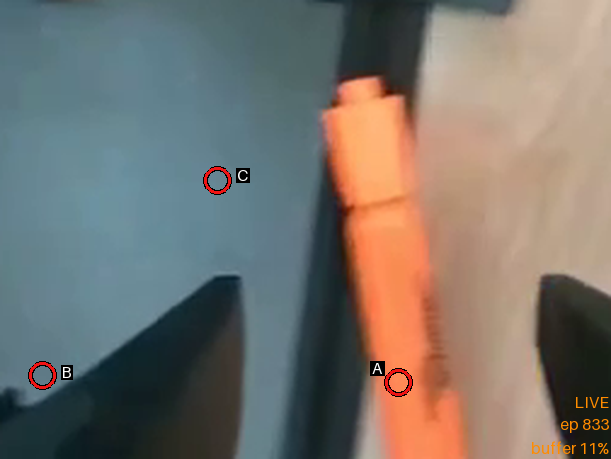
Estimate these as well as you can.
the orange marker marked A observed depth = 18.4 cm
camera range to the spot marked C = 114.2 cm
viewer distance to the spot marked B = 128.2 cm
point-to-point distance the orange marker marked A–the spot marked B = 119.9 cm
